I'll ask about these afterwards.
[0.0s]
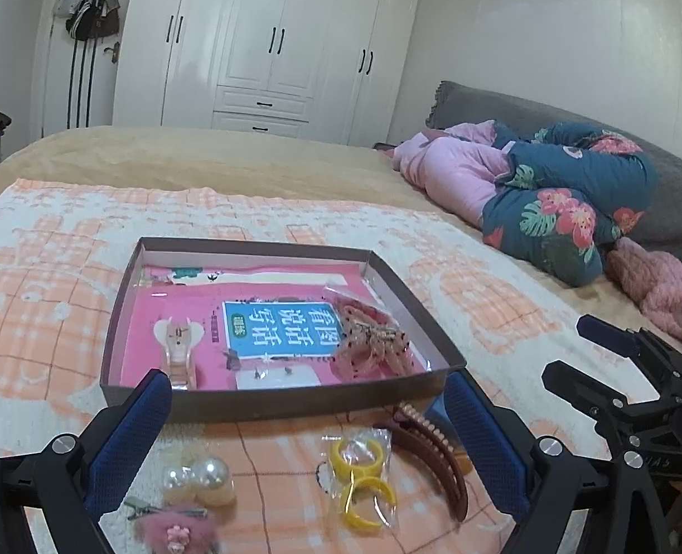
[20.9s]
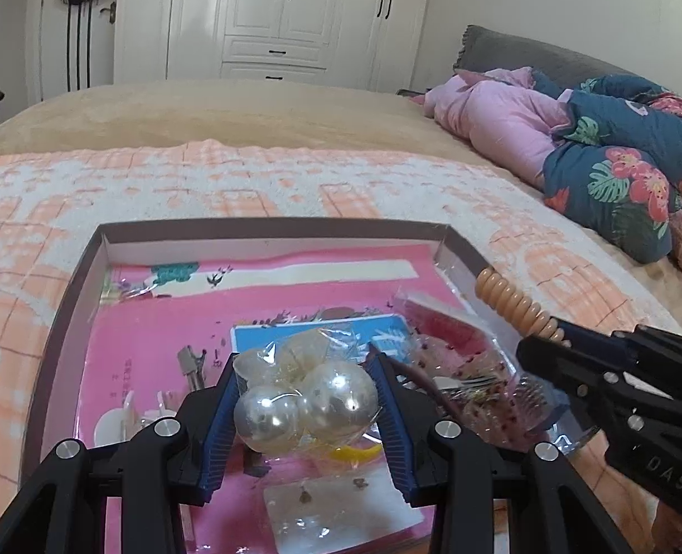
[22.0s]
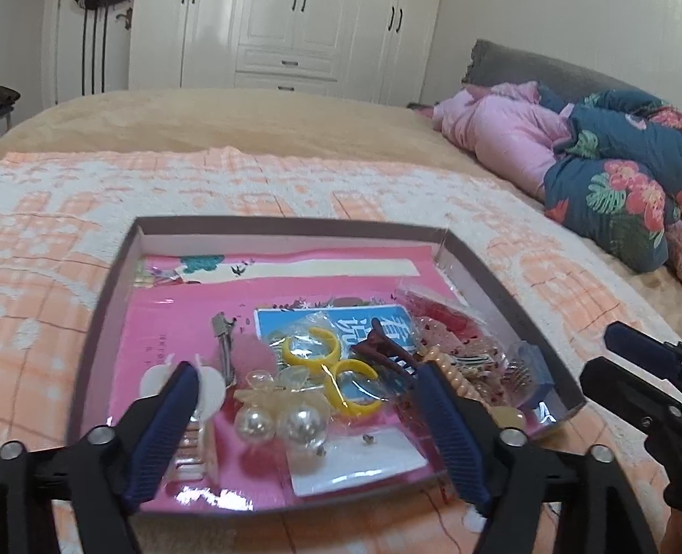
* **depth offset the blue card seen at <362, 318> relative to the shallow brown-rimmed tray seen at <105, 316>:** 3.5in
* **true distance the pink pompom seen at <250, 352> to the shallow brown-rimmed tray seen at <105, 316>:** 3.7in
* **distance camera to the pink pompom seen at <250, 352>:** 6.9in
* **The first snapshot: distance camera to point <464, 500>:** 7.5in
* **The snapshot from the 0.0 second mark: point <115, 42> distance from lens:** 76.3in
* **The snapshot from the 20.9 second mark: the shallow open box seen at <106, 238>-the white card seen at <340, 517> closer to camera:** the white card
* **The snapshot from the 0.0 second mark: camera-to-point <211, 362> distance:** 10.6in
